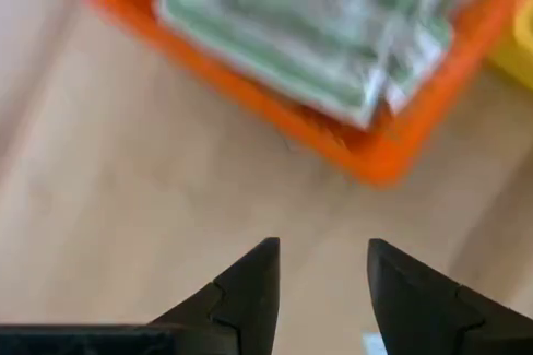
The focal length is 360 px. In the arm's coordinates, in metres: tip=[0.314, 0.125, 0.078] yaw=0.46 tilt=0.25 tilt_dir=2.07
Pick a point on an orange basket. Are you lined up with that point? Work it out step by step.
Orange basket: at (378, 154)
Spot straight below the gripper: (315, 222)
Error right in the image ≈ 0.019 m
Error up in the image ≈ 0.033 m
Image right, in the arm's axes = (cos(yaw), sin(yaw)) = (cos(0.46), sin(0.46)) = (0.896, 0.444)
Image up, in the arm's axes = (-sin(yaw), cos(yaw)) = (-0.444, 0.896)
Move = error right × image right + error up × image up = 0.019 × (0.896, 0.444) + 0.033 × (-0.444, 0.896) = (0.002, 0.038) m
Target = tip + move = (0.314, 0.125) + (0.002, 0.038) = (0.316, 0.163) m
Length of the move = √(0.002² + 0.038²) = 0.038 m
Lined up (within 0.02 m)? 0.038 ≥ 0.02, so no
